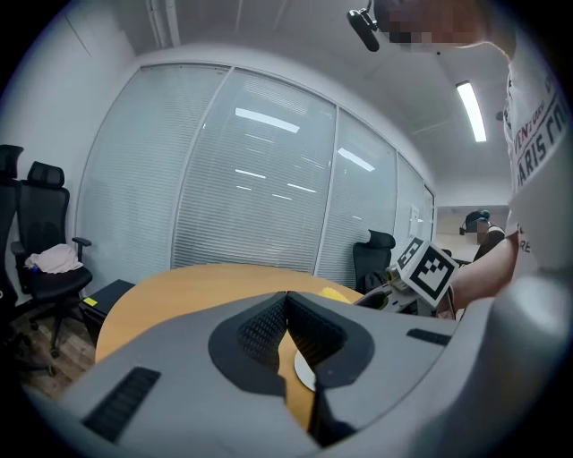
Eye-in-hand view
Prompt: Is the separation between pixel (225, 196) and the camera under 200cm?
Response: Yes

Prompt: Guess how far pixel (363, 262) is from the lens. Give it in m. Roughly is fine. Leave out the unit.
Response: 1.12

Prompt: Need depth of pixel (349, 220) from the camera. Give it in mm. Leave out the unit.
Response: 1169

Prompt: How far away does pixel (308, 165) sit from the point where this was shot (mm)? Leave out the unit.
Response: 1009

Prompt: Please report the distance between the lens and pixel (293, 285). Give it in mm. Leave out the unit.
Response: 658

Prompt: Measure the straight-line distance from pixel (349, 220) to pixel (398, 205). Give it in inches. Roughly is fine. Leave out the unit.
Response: 38

